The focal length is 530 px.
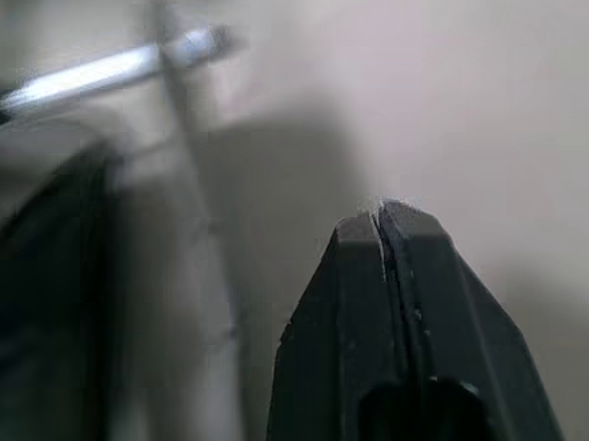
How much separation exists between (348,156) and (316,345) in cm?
10.5

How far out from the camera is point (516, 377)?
59 mm

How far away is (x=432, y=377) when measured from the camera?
58mm

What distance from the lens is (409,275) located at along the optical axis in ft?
0.23

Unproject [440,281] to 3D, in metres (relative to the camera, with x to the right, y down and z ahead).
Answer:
(0.019, 0.008, 0.068)

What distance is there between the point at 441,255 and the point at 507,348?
16 mm

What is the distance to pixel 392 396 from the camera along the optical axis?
0.06 meters

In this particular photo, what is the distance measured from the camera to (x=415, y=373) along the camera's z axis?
61 mm

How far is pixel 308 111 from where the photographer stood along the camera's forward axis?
176 mm

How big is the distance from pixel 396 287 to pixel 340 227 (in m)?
0.02

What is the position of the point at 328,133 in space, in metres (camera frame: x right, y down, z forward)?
(0.011, -0.028, 0.169)

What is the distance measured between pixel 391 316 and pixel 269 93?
130 mm

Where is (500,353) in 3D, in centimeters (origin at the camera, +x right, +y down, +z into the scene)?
(2.4, 1.6, 6.2)

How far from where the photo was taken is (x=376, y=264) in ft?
0.24

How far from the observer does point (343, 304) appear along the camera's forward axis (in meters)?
0.07

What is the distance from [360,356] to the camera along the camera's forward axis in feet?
0.20
